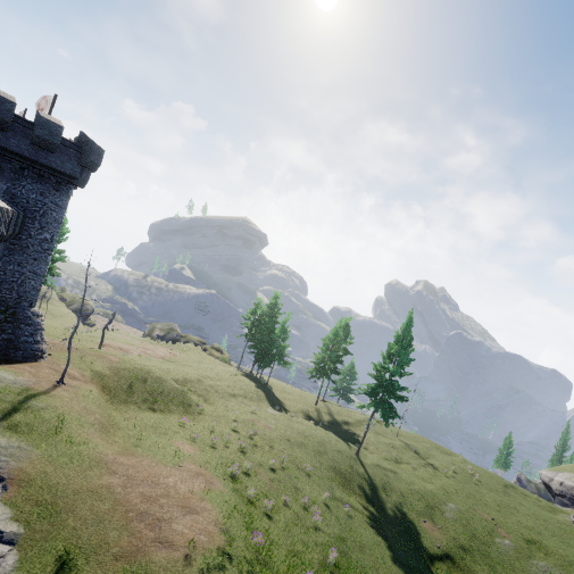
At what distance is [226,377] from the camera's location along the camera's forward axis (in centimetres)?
4315

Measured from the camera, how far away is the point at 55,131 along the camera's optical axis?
25.0 meters

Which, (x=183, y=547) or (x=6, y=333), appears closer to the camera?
(x=183, y=547)

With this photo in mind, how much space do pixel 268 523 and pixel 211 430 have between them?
1017cm

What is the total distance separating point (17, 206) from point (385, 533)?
33632mm

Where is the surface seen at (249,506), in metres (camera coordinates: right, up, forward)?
(-1.98, -12.10, 19.46)

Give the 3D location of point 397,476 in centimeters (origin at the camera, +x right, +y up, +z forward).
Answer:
(1092, -1877, 3402)

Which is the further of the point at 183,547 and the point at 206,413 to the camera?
the point at 206,413

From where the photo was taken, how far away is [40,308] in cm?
5846

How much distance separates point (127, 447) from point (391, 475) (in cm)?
2500

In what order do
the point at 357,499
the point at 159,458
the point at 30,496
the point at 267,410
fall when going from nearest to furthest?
the point at 30,496, the point at 159,458, the point at 357,499, the point at 267,410

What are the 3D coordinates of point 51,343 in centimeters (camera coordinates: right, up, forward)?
(-1937, -491, 3145)

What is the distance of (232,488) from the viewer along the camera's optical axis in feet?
66.2

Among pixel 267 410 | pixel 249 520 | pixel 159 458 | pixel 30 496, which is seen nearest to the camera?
pixel 30 496

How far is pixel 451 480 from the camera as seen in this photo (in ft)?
124

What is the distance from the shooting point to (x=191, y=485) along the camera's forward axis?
1781 centimetres

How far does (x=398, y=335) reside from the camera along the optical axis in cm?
3516

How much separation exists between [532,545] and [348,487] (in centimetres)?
1711

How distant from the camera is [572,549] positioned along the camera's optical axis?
29.2 meters

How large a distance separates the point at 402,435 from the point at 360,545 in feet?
104

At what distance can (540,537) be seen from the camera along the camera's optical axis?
3011cm

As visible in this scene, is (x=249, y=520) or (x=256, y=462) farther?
(x=256, y=462)

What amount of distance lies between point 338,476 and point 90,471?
2021cm
